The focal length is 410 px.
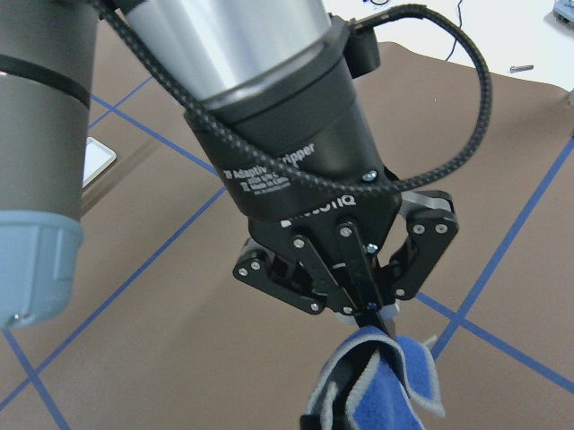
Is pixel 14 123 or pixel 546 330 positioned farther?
pixel 546 330

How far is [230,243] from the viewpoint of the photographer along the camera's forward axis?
619 millimetres

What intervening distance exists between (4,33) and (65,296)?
9.9 centimetres

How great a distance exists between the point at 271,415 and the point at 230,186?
0.370m

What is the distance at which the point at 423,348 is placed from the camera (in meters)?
0.240

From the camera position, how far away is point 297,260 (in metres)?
0.209

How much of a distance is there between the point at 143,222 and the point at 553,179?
0.611m

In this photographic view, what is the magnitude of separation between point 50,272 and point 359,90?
26.69 inches

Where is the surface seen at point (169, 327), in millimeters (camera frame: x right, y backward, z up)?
(-162, -563, -155)

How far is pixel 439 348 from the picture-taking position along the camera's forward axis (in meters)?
0.461

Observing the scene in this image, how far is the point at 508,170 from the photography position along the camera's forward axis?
0.569m

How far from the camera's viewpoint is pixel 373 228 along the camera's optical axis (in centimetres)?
19.3

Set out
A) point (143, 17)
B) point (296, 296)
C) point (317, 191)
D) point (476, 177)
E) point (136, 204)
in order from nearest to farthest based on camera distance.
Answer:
point (143, 17)
point (317, 191)
point (296, 296)
point (476, 177)
point (136, 204)

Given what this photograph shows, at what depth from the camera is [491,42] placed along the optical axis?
87.6 centimetres

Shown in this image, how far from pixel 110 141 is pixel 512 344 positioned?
0.775 m

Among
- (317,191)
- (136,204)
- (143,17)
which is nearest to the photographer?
(143,17)

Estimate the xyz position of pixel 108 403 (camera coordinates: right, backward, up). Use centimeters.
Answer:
(-22.7, -52.3, -24.0)

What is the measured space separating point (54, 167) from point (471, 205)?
1.699 ft

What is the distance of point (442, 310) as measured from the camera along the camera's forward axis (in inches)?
19.09

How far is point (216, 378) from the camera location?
1.659ft

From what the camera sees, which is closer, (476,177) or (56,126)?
(56,126)

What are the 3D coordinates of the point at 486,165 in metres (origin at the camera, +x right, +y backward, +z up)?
(0.279, -0.584, 0.068)
